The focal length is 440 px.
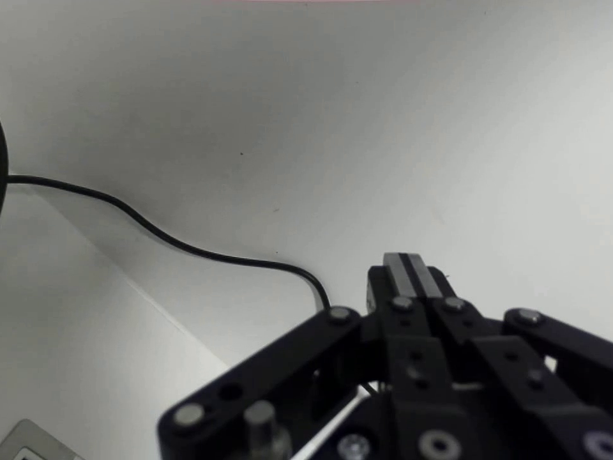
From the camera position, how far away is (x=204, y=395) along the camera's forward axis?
0.09 meters

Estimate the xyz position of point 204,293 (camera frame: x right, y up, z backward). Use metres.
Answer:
(-0.107, -0.067, -0.463)

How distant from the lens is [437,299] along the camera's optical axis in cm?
12.9

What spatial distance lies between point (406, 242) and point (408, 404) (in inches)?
13.02

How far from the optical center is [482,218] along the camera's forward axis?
1.243ft

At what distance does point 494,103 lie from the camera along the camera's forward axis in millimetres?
333

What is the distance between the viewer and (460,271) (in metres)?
0.41

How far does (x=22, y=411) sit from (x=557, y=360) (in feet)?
1.21

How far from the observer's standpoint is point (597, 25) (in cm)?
29.9

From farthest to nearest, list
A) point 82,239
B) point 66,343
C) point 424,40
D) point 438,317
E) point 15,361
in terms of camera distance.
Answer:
point 82,239
point 66,343
point 15,361
point 424,40
point 438,317

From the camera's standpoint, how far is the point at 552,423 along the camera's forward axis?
73 mm

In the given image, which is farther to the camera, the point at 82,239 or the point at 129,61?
the point at 82,239

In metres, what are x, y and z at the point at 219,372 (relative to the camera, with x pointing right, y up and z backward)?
(-0.098, -0.162, -0.502)

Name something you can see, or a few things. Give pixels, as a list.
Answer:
- cable (224, 257)

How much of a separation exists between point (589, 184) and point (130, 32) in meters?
0.39

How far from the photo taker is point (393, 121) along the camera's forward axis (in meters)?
0.35

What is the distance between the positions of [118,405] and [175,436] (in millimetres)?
359

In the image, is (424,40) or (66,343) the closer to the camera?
(424,40)
